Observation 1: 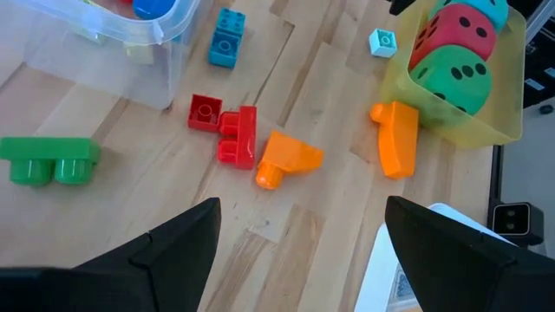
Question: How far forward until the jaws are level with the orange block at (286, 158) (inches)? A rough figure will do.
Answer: approx. 7 in

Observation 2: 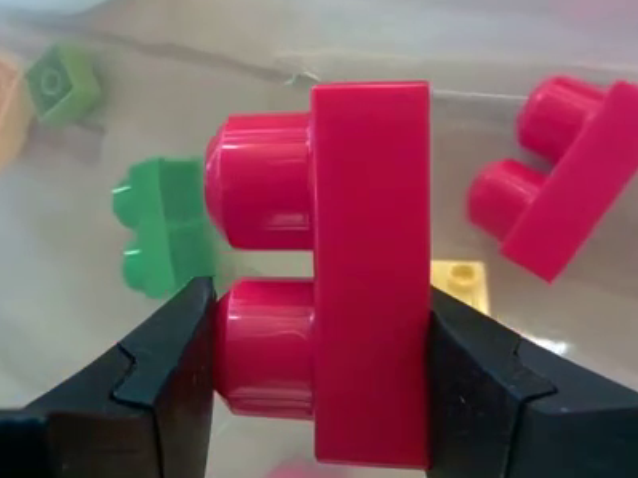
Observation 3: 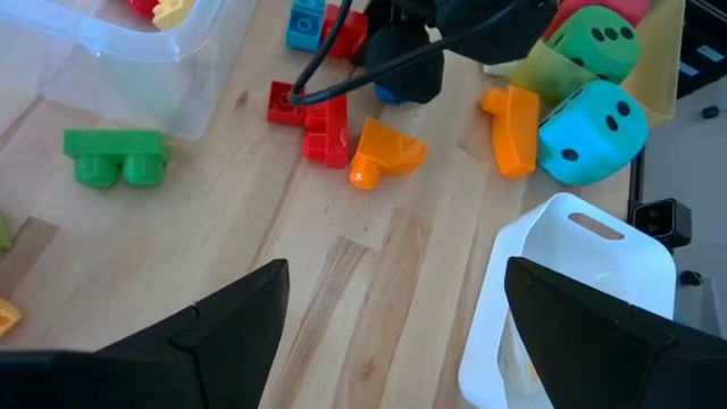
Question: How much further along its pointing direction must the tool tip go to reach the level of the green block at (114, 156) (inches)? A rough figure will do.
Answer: approx. 7 in

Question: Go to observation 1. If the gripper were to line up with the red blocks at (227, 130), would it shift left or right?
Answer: left

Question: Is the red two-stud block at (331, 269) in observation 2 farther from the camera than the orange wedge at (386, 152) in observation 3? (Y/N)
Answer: N

